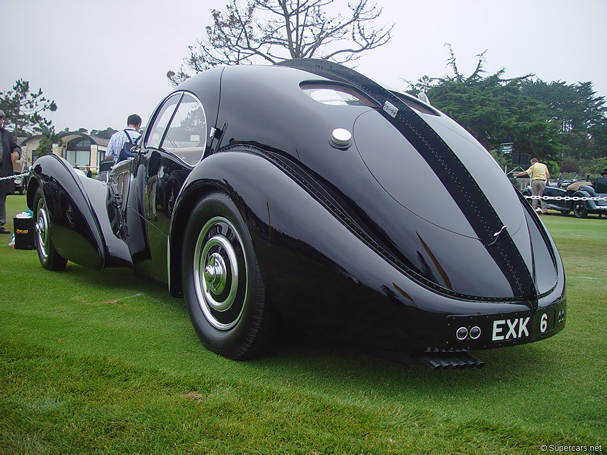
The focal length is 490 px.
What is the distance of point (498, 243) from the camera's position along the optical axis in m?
2.11

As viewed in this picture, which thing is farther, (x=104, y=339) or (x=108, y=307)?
(x=108, y=307)

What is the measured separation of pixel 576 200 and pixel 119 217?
52.7 ft

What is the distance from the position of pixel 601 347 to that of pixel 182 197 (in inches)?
93.2

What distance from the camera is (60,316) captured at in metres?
2.98

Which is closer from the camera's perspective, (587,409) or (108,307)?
(587,409)

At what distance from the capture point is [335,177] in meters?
2.15

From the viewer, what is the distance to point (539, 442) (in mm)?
1621

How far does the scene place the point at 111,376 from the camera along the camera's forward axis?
2.10 m

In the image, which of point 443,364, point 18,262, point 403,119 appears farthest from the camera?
point 18,262

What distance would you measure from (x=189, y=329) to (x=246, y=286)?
2.66 feet

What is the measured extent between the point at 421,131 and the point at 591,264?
424 cm

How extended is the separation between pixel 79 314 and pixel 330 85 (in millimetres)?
2042

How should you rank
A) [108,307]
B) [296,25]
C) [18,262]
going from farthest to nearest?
[296,25] → [18,262] → [108,307]

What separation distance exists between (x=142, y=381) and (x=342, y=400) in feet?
2.74

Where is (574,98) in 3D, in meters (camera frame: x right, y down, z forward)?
(38.50, -18.30, 70.06)

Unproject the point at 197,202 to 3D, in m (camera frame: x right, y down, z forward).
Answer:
(-0.55, -0.13, 2.54)

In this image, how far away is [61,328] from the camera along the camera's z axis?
2.72 m

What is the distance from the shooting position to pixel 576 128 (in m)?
67.6

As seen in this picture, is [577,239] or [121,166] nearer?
[121,166]

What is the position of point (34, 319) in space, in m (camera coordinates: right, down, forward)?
(-1.56, 0.53, 2.86)

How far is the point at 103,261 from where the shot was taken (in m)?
3.61

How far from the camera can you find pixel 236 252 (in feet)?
7.39
